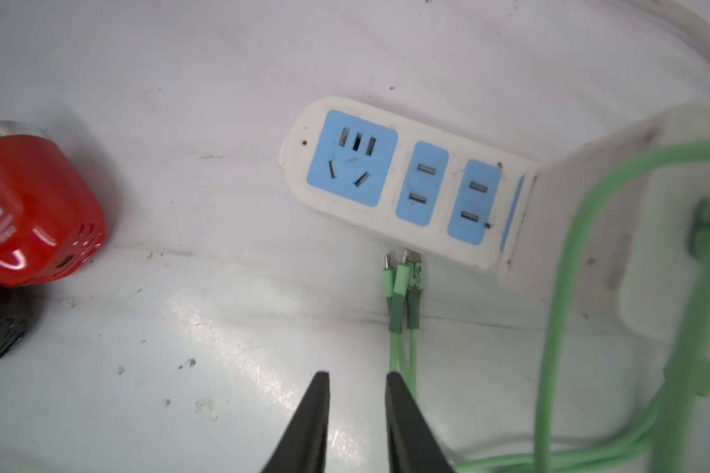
the power strip at (397, 177) real width: 50mm
the power strip at (397, 177) long side: 111mm
